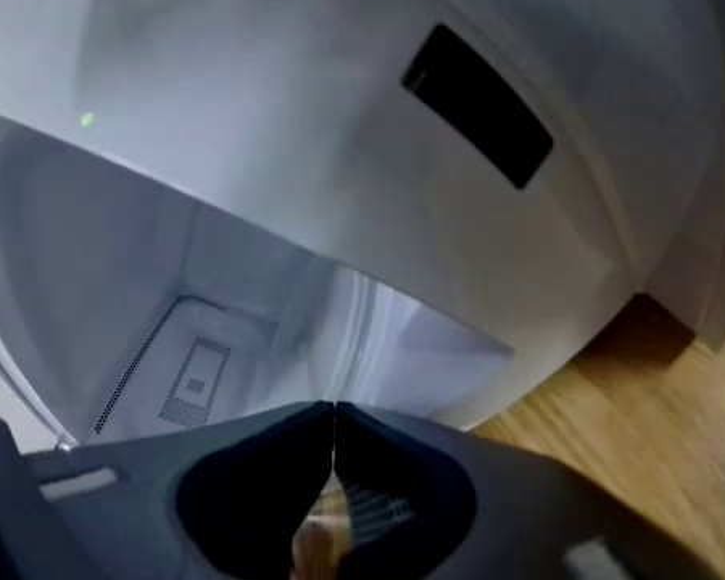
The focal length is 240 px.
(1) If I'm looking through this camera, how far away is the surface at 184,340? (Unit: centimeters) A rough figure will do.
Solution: Approximately 29 centimeters
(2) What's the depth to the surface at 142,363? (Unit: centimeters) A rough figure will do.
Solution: Approximately 22 centimeters
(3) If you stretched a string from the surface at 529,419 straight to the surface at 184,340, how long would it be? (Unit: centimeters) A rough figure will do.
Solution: Approximately 38 centimeters
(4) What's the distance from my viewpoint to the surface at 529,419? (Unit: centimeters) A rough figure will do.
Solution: Approximately 8 centimeters
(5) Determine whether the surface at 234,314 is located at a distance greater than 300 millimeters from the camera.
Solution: Yes
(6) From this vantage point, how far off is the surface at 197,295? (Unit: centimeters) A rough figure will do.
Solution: Approximately 33 centimeters
